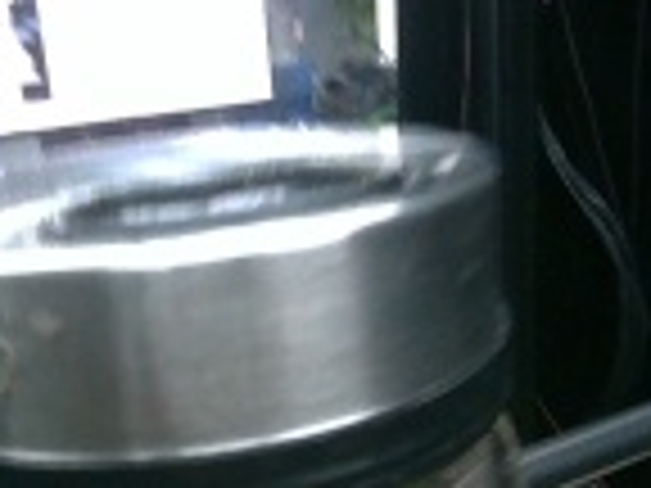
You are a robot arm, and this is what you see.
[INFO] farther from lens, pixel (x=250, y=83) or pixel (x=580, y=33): pixel (x=250, y=83)
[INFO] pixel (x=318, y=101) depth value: 2.06 m
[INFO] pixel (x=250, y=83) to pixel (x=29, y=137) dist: 0.45 m
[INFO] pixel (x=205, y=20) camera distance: 1.94 m
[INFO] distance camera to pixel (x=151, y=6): 1.89 m
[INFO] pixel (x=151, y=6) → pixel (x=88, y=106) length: 0.22 m
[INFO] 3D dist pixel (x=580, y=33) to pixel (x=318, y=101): 0.83 m
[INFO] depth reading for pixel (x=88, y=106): 1.86 m
